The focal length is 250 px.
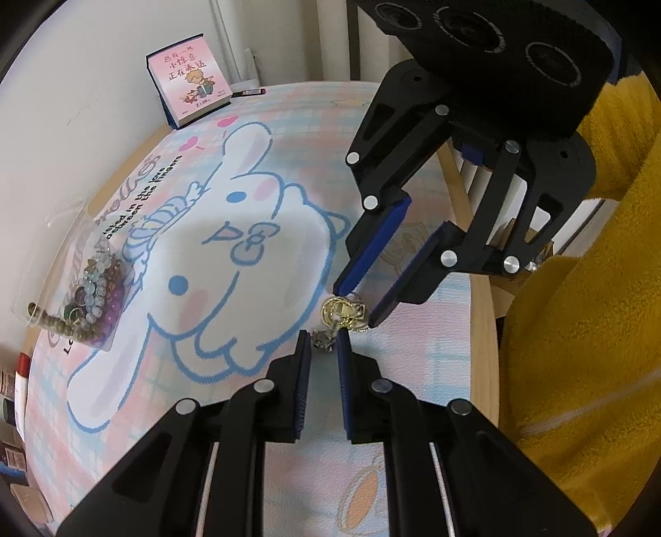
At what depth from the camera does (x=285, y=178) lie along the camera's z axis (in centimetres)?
20.4

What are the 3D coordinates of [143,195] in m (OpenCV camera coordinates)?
(-0.208, -0.093, 0.222)

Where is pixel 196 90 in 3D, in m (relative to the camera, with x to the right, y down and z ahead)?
(-0.206, -0.295, 0.278)

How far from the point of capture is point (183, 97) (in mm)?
272

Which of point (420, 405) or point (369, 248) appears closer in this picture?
point (420, 405)

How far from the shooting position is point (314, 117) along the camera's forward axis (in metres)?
0.263

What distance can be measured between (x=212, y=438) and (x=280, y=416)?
0.078 feet

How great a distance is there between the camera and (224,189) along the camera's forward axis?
204mm

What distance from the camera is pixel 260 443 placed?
2.37 inches

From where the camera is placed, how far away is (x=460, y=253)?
0.313 ft

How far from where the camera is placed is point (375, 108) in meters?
0.112

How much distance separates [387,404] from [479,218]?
0.080 metres

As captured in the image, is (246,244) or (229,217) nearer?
(246,244)

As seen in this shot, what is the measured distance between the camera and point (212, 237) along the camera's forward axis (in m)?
0.167

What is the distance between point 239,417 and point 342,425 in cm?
6.1

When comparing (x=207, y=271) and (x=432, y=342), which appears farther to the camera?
(x=207, y=271)

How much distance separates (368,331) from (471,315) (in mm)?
63

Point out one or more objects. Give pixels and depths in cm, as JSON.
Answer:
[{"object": "pink desk calendar", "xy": [190, 79], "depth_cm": 26.4}, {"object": "wooden table", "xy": [481, 331], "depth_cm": 12.6}, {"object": "pastel cartoon mat", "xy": [248, 231], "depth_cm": 16.9}, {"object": "small silver charm", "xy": [323, 342], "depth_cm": 12.9}]
